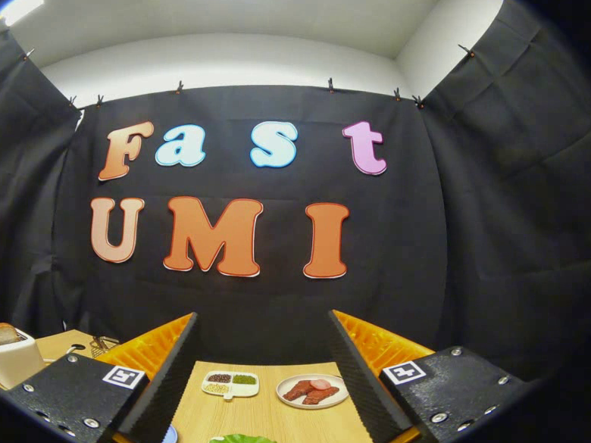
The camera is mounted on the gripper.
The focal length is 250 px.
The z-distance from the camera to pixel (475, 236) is 765 millimeters.
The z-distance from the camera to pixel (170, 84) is 1222 millimeters.
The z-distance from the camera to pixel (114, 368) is 57 millimeters.
